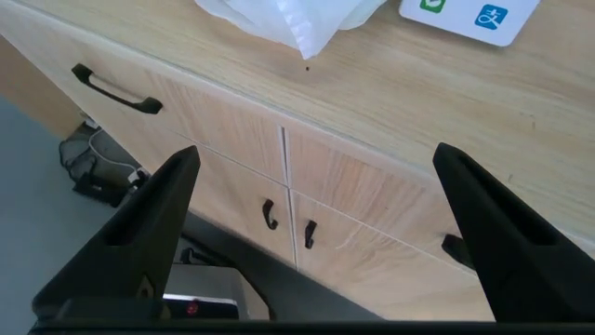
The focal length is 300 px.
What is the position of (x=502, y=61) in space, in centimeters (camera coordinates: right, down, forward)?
(18.8, -9.4, 27.0)

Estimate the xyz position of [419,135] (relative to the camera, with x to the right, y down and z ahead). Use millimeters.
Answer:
(100, -25, 239)

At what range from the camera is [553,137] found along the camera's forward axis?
0.780ft

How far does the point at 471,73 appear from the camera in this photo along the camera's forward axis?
0.266m

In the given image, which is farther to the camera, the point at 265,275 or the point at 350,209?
the point at 265,275

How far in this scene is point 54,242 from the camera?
1.130 metres

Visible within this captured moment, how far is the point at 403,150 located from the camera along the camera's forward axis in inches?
9.19

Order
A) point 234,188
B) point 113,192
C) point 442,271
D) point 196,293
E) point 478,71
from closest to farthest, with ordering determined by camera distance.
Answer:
point 478,71, point 442,271, point 234,188, point 196,293, point 113,192

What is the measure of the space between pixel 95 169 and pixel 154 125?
3.357ft

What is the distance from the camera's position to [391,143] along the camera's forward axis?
23.6 centimetres

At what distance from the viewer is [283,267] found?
1.071m

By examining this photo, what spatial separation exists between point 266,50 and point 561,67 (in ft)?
0.874

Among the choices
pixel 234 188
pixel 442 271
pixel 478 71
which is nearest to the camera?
pixel 478 71

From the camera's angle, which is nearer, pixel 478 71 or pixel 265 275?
pixel 478 71

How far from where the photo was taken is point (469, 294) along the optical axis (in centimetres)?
38.6

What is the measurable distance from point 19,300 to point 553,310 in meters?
1.467

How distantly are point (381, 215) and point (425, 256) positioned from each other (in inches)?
3.53

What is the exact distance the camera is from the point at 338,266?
2.033ft

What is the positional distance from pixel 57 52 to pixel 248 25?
283 mm

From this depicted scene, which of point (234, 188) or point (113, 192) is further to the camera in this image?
point (113, 192)

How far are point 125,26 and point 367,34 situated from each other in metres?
0.241

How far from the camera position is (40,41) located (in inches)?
14.59

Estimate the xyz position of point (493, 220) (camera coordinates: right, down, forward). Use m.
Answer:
(0.057, 0.015, 0.085)
